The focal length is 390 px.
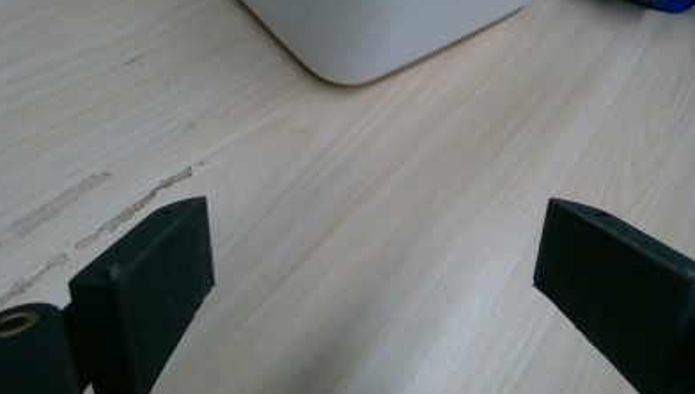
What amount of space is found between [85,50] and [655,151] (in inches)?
14.93

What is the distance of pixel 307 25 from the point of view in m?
0.21

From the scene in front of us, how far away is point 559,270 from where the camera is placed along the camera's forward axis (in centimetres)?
9.1

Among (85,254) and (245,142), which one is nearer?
(85,254)

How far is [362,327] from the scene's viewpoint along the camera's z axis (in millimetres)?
173

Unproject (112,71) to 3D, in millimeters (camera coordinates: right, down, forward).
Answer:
(-134, -71, 212)

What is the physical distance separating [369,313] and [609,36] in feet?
1.11

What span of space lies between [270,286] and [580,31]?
343 millimetres

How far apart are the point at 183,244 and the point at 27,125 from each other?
17.0 cm

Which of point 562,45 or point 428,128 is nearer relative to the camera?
point 428,128

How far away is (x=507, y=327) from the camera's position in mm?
188

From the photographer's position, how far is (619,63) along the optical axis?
1.061 ft

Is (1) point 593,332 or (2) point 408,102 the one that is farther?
(2) point 408,102

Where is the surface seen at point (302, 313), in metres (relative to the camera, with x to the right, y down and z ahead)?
(-0.020, 0.052, 0.171)

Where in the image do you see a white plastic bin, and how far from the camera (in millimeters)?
(382, 22), 197 millimeters

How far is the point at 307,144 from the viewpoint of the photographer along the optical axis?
0.22m

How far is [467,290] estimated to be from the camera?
19.3cm

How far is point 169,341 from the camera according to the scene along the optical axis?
75mm
